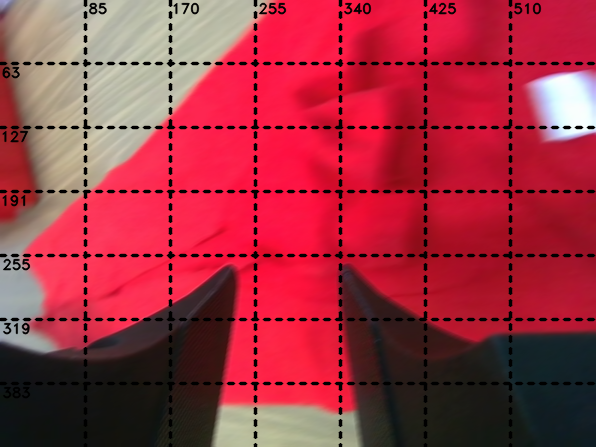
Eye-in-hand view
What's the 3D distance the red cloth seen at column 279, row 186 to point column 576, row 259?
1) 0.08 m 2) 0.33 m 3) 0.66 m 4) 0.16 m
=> 4
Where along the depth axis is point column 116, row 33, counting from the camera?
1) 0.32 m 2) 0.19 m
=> 1
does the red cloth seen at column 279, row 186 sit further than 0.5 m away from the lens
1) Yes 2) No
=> 2
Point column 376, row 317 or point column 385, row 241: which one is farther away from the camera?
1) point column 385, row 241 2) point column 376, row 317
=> 1
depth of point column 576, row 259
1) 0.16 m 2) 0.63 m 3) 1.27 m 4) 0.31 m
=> 1
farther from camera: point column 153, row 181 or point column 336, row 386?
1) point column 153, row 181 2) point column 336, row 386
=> 1
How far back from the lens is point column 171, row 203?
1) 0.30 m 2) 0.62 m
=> 1
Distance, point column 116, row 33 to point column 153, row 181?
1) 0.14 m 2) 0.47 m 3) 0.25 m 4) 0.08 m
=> 1
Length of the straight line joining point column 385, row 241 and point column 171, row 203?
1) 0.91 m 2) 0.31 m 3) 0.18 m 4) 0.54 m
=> 3
